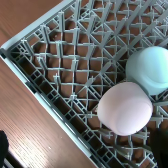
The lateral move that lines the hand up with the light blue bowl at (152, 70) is 16.4 cm to the right.
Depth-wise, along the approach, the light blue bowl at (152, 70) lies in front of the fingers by 23.9 cm.
